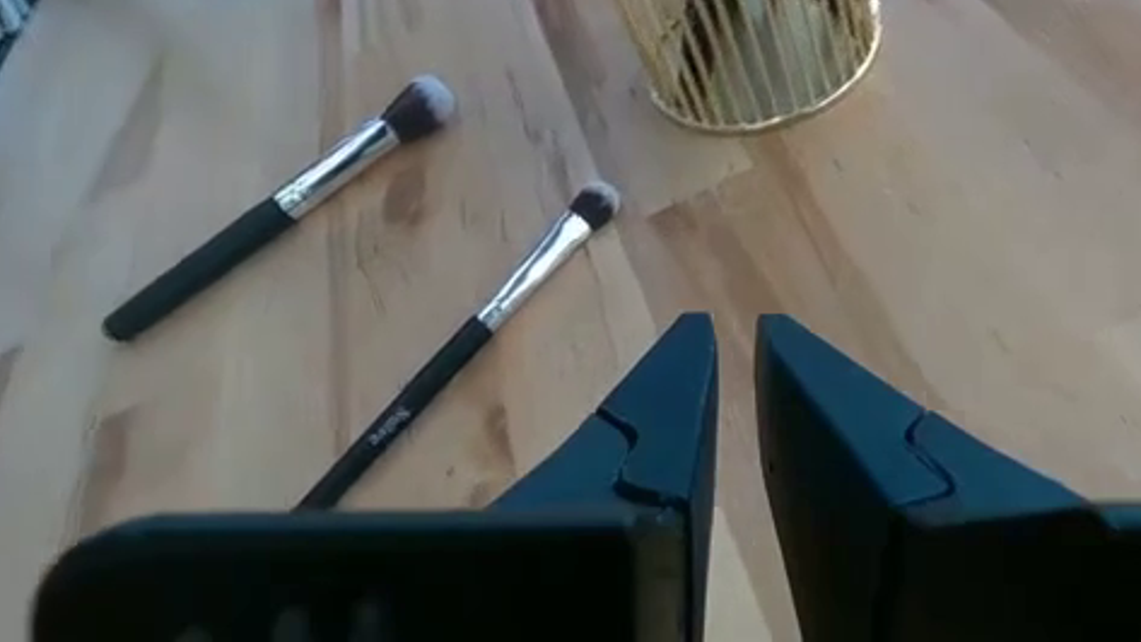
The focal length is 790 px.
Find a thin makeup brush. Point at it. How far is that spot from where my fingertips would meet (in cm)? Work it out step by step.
Where the fingertips would meet: pixel (745, 345), depth ≈ 10.9 cm
Thin makeup brush: pixel (418, 114), depth ≈ 29.0 cm
Ahead = object depth − fingertip depth = 29.0 − 10.9 = 18.1 cm
Right of the fingertips ≈ -10.3 cm
Down from the fingertips ≈ -5.4 cm
Straight-line distance = √(ahead² + right² + down²) = √(18.1² + (-10.3)² + (-5.4)²) = 21.5 cm
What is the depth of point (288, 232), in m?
0.283
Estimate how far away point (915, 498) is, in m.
0.061
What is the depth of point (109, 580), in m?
0.035
